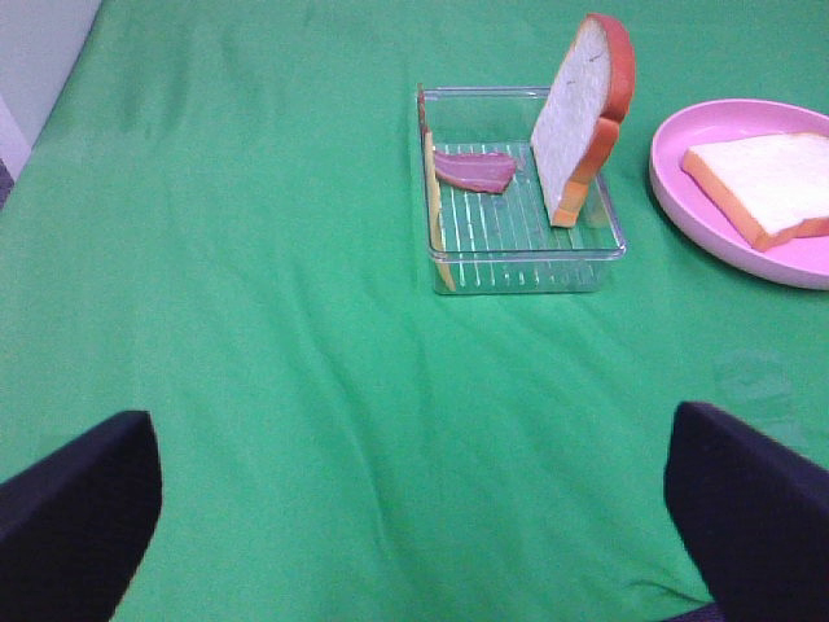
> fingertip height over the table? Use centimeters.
24.2
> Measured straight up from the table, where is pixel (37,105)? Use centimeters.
1.7
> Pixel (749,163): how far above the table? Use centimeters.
2.7
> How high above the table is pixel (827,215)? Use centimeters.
2.7
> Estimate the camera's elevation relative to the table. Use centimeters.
35.4
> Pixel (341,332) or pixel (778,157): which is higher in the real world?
pixel (778,157)
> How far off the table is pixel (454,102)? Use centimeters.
3.6
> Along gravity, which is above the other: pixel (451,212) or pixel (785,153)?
pixel (785,153)
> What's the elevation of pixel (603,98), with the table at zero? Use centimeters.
11.1
